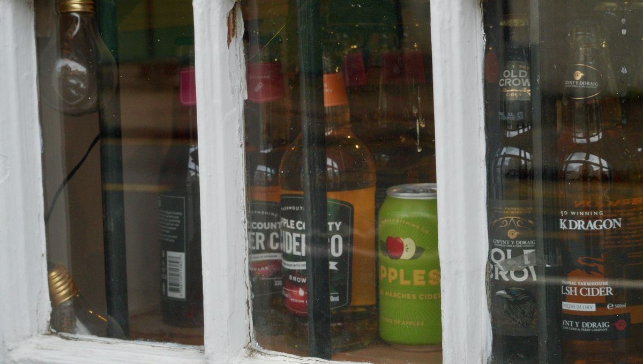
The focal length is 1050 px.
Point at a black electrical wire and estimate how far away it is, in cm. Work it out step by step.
Location: (68, 178)
Edge pixels: (44, 222), (99, 134)
Span in the image = sqrt((99 - 44)^2 + (222 - 134)^2) = 104 px
True span ≈ 10.2 cm
Distance from the camera = focal length * true span / span in the image = 1050 * 10.2 / 104 = 103.0 cm
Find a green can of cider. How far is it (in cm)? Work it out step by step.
Location: (409, 268)
Edge pixels: (408, 184), (411, 349)
Span in the image = sqrt((411 - 408)^2 + (349 - 184)^2) = 165 px
True span ≈ 13.7 cm
Distance from the camera = focal length * true span / span in the image = 1050 * 13.7 / 165 = 87.2 cm
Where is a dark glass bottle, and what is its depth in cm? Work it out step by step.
Location: (264, 186)
Edge pixels: (264, 47), (264, 343)
Span in the image = 343 - 47 = 296 px
True span ≈ 25.9 cm
Distance from the camera = focal length * true span / span in the image = 1050 * 25.9 / 296 = 91.9 cm
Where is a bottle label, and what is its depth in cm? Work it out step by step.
Location: (511, 282)
Edge pixels: (509, 200), (514, 334)
Span in the image = sqrt((514 - 509)^2 + (334 - 200)^2) = 134 px
True span ≈ 10.5 cm
Distance from the camera = focal length * true span / span in the image = 1050 * 10.5 / 134 = 82.3 cm
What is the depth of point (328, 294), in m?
0.897
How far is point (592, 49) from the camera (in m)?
0.855
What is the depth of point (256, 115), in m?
0.923
